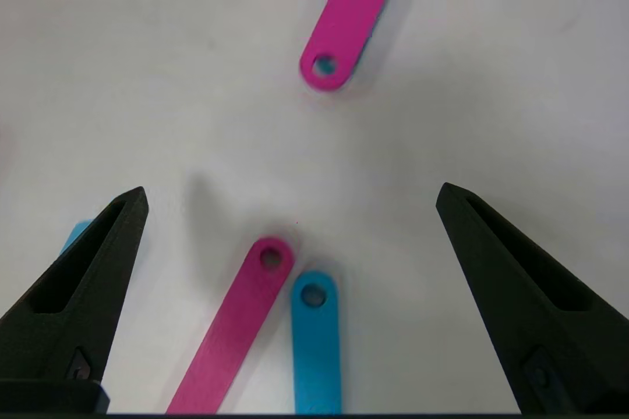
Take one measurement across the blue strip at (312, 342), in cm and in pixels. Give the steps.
Actual size ≈ 1.7 cm
Edge pixels: (293, 343), (339, 342)
Apparent size = √((339 - 293)² + (343 - 342)²) = 46 px
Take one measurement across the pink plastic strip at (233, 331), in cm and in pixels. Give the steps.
Actual size ≈ 1.7 cm
Edge pixels: (213, 321), (252, 341)
Apparent size = √((252 - 213)² + (341 - 321)²) = 44 px
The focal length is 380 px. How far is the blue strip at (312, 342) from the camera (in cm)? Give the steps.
Distance = focal length × actual size / apparent size = 380 × 1.7 / 46 = 14.0 cm
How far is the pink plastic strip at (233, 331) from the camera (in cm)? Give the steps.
Distance = focal length × actual size / apparent size = 380 × 1.7 / 44 = 14.7 cm
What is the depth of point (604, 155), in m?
0.14
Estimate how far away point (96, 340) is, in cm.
8.8
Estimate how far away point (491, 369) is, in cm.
14.1
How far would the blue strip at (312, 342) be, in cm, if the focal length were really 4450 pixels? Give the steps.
Distance = focal length × actual size / apparent size = 4450 × 1.7 / 46 = 164.5 cm
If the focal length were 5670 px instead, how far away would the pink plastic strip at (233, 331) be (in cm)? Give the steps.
Distance = focal length × actual size / apparent size = 5670 × 1.7 / 44 = 219.1 cm
